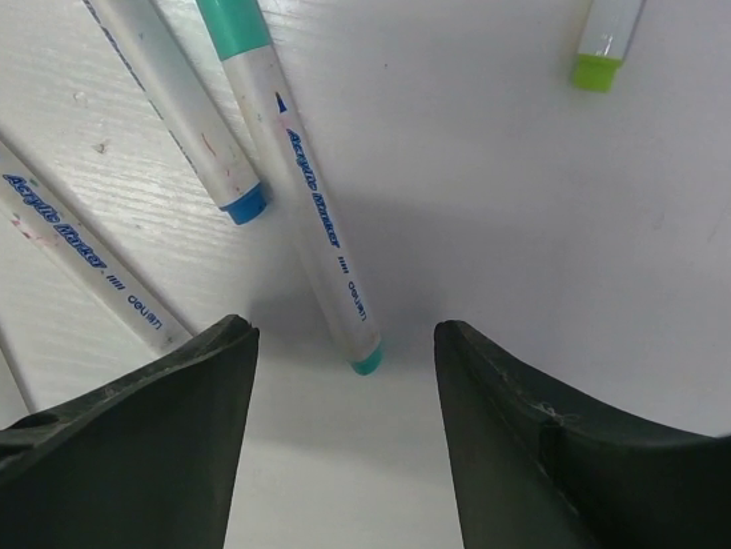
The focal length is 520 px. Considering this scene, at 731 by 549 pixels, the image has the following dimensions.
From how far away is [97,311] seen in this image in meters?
0.155

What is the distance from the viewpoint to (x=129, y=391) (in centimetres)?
8.5

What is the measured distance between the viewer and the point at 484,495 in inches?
3.88

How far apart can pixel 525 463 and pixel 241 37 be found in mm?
105

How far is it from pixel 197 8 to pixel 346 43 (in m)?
0.036

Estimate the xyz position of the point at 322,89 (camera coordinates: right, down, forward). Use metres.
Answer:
(-0.011, -0.046, 0.130)

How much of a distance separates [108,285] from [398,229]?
0.082 metres

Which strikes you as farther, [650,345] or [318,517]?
[318,517]

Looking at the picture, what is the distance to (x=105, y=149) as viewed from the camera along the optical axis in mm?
135

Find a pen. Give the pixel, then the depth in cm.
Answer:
[313,207], 13.6 cm

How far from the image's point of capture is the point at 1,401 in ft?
0.537

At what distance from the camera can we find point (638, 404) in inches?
6.82

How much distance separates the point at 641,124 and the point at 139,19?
4.99 inches

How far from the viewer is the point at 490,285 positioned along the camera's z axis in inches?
6.05

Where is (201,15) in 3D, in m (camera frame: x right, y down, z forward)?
(-0.038, -0.060, 0.118)

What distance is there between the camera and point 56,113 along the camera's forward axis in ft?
0.428

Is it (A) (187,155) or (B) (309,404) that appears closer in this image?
(A) (187,155)

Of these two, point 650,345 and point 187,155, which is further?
point 650,345
